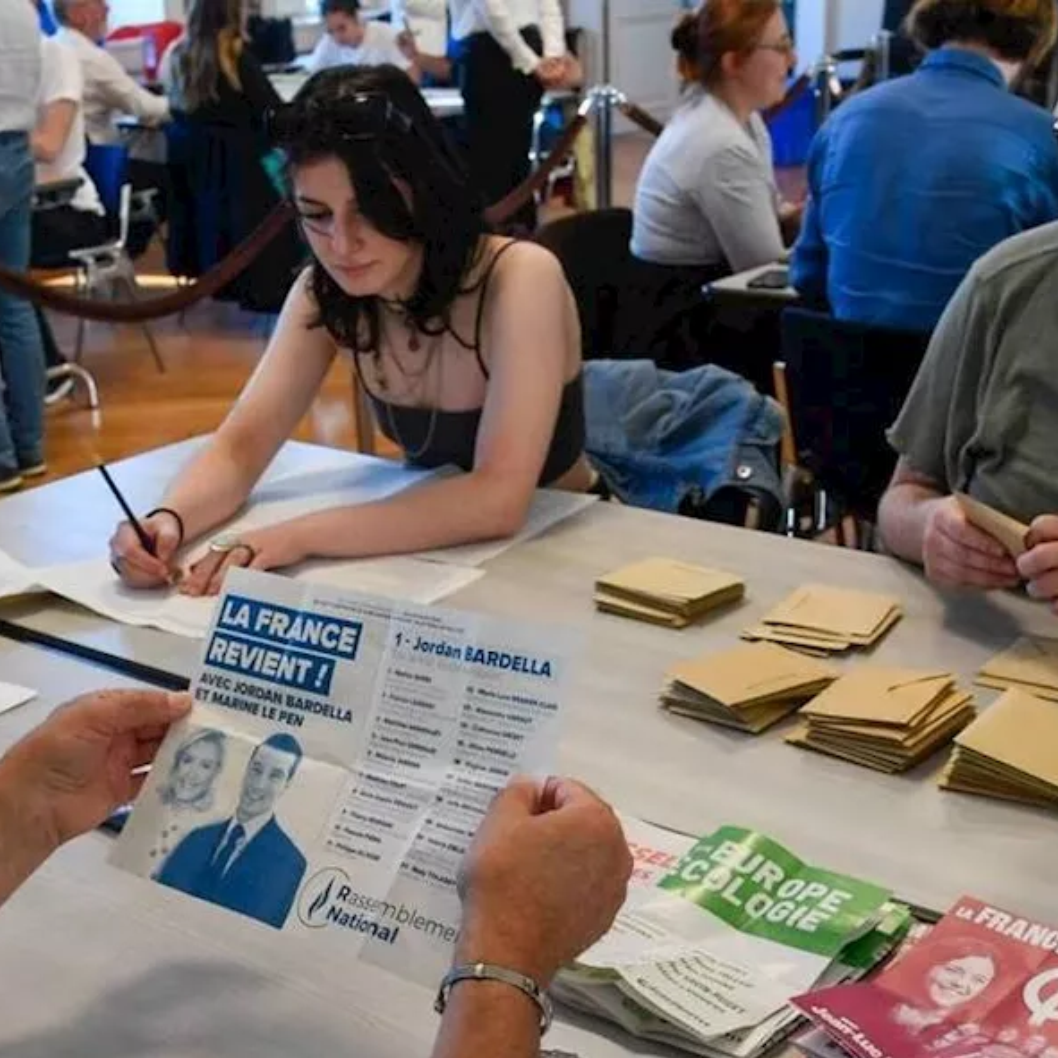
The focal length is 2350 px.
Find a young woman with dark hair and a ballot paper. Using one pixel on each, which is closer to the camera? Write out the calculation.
Young woman with dark hair: pixel (405, 337), depth ≈ 243.7 cm
Ballot paper: pixel (346, 763), depth ≈ 143.7 cm
Comparison: 143.7 < 243.7
Closer: ballot paper
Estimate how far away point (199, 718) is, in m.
1.51
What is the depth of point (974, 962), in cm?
142.9
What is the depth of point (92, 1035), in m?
1.47
